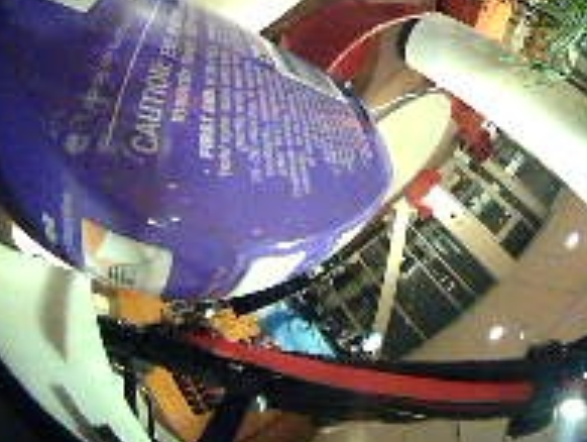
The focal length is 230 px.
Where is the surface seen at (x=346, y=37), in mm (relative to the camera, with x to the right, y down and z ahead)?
(111, -399, 382)

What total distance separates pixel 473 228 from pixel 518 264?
3.858ft

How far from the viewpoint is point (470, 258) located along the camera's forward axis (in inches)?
146.06

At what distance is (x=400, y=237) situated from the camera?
3839 millimetres

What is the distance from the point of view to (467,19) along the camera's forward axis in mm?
1053

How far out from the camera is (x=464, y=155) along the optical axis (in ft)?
12.69

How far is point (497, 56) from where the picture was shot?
0.81 m

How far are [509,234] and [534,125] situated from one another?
12.387 feet

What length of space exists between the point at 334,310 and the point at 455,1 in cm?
558.7

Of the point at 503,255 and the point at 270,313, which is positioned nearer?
the point at 270,313

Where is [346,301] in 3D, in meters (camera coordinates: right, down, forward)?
(1.017, 1.724, 4.919)

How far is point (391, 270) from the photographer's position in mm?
3989

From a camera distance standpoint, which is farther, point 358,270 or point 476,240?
point 358,270

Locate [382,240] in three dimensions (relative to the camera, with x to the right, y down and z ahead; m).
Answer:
(1.640, 0.451, 4.310)

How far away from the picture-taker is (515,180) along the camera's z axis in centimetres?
308.8

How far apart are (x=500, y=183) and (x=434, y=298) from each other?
100.82 inches

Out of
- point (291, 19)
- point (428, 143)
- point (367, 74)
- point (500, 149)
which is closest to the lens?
point (291, 19)

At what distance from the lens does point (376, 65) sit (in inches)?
59.97

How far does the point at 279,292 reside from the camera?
1.11 metres

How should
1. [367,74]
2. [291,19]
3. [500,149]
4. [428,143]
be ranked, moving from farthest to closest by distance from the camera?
1. [500,149]
2. [367,74]
3. [428,143]
4. [291,19]

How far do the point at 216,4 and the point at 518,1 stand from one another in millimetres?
1440

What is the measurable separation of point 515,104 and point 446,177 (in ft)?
12.83

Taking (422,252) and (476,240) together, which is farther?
(422,252)
